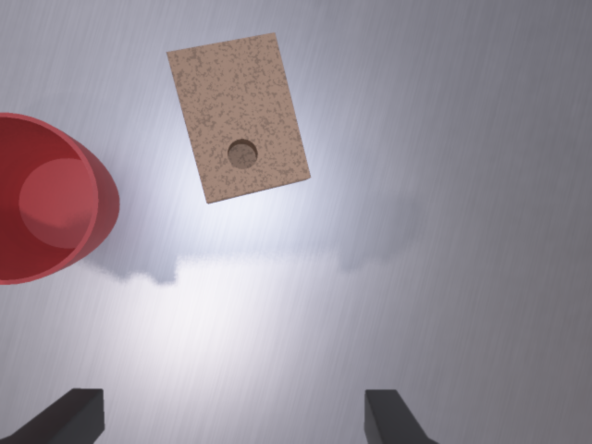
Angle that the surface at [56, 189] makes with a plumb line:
90°
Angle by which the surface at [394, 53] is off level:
0°
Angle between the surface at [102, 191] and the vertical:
1°
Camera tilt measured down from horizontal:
80°
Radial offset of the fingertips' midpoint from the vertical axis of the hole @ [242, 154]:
4 in
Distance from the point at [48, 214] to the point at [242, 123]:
4 in
